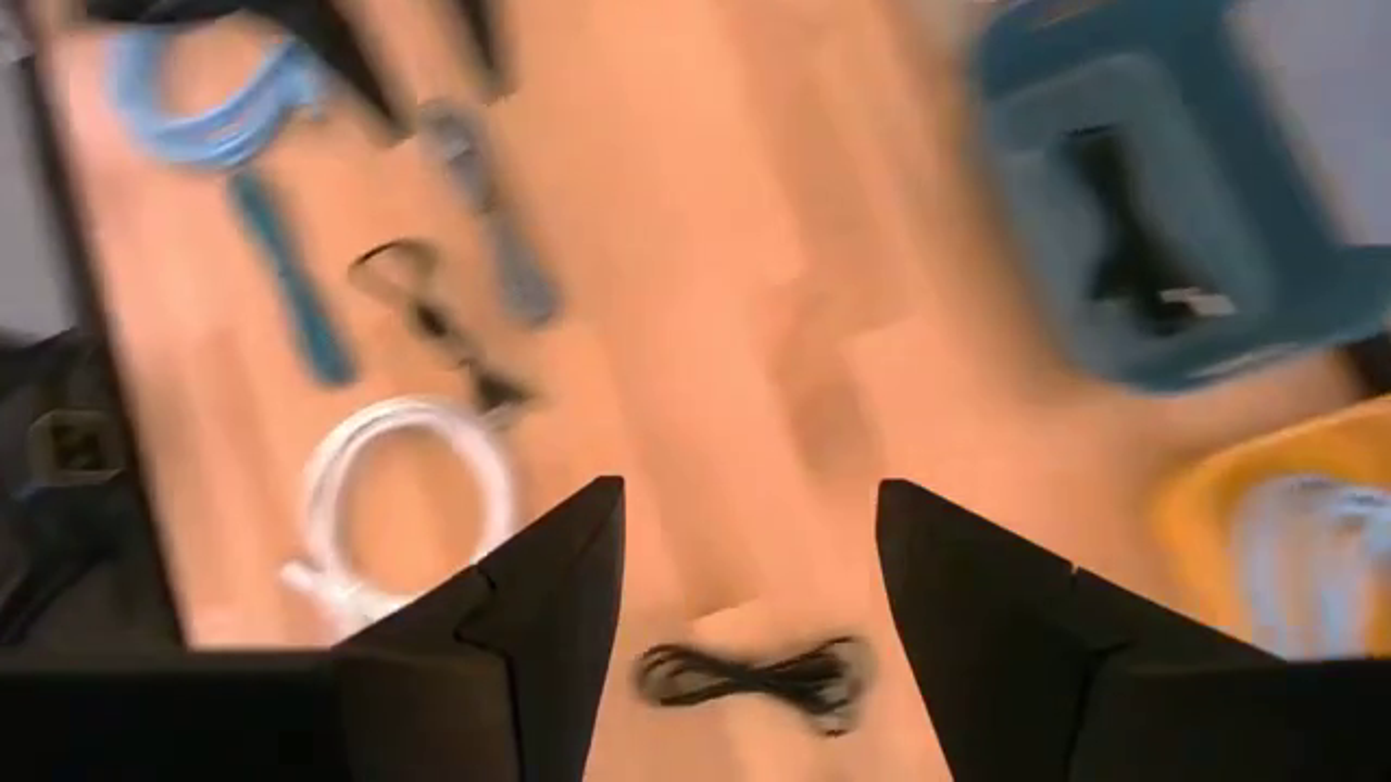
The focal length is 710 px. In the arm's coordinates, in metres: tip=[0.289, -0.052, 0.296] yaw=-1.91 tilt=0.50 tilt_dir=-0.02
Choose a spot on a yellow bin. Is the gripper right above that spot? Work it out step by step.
Yellow bin: pixel (1335, 446)
Going straight down, the gripper lands at: (801, 478)
Gap right in the picture ≈ 0.275 m
Gap up in the picture ≈ 0.019 m
Picture right, in the arm's axes = (cos(yaw), sin(yaw)) = (cos(-1.91), sin(-1.91)) = (-0.333, -0.943)
Picture up, in the arm's axes = (-sin(yaw), cos(yaw)) = (0.943, -0.333)
Move = gap right · picture right + gap up · picture up = 0.275 · (-0.333, -0.943) + 0.019 · (0.943, -0.333) = (-0.074, -0.266) m
Target = tip + move = (0.289, -0.052) + (-0.074, -0.266) = (0.215, -0.318) m
Distance to move = √((-0.074)² + (-0.266)²) = 0.276 m
Lined up (within 0.02 m)? 0.276 ≥ 0.02, so no
